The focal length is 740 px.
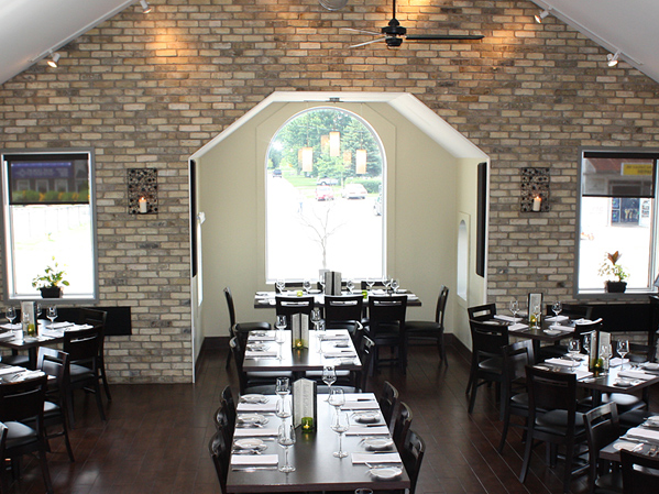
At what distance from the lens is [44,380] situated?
5824mm

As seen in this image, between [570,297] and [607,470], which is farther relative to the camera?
[570,297]

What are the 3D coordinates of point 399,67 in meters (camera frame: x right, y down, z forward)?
(0.83, -2.11, 8.75)

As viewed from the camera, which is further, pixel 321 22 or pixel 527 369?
pixel 321 22

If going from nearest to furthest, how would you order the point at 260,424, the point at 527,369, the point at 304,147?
the point at 260,424
the point at 527,369
the point at 304,147

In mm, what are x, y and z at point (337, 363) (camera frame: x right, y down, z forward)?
(67, 1034, 6564)

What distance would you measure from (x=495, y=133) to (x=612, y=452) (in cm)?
500

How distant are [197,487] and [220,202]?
17.6 feet

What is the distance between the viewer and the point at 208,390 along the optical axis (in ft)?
28.7

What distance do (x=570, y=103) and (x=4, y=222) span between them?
22.9 ft

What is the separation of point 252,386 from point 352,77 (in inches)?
152

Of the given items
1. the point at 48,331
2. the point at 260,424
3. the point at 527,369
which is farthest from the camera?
the point at 48,331

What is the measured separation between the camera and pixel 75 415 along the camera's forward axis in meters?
7.83

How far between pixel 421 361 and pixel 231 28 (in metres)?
4.94

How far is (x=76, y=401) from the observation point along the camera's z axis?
27.2ft

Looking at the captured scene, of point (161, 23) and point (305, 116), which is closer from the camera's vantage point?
point (161, 23)

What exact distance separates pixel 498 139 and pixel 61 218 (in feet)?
17.9

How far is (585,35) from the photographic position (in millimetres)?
8930

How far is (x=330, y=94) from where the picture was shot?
8.79 m

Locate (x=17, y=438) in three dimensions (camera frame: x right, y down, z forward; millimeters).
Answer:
(-2457, 1505, 5736)

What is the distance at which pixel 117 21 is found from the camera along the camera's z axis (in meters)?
8.48

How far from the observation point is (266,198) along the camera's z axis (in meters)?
10.9

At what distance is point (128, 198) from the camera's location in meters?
8.77
